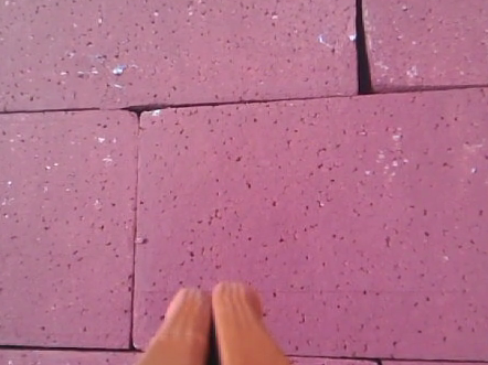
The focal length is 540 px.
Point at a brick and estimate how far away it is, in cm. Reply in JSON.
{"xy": [1, 225], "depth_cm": 28.4}
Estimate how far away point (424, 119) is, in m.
0.25
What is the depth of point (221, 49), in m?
0.28
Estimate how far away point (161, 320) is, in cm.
25.8
